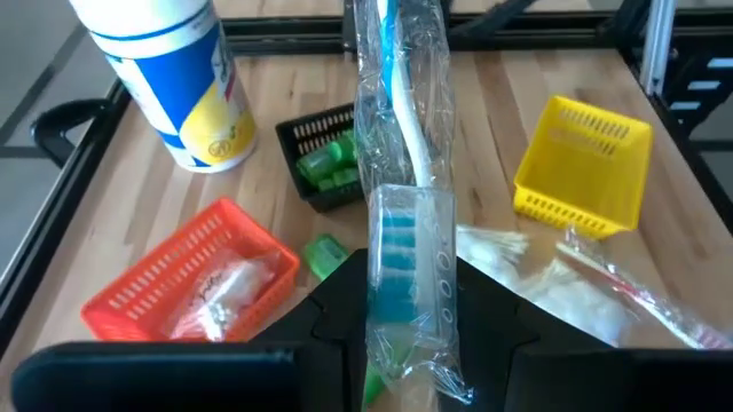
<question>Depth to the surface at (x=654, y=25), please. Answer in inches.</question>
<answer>20.0 in.</answer>
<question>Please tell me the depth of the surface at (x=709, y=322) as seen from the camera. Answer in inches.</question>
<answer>13.6 in.</answer>
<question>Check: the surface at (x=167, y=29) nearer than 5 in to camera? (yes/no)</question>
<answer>No.</answer>
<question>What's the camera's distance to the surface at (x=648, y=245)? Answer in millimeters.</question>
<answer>391 mm.</answer>
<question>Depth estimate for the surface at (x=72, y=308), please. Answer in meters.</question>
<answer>0.365 m.</answer>
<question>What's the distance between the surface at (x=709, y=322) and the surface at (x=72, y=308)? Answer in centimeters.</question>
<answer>61.6 cm.</answer>
